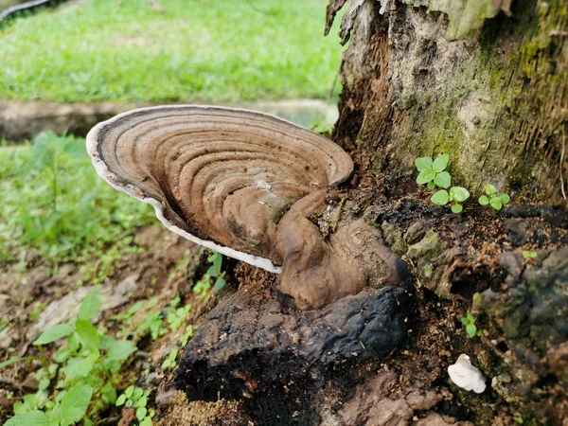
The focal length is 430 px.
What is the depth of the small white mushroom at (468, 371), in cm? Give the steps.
Endpoints: (456, 359), (482, 392)
Physical size ≈ 2.4 cm
Apparent size = √((482 - 456)² + (392 - 359)²) = 42 px
Distance from the camera = focal length · physical size / apparent size = 430 · 2.4 / 42 = 24.6 cm
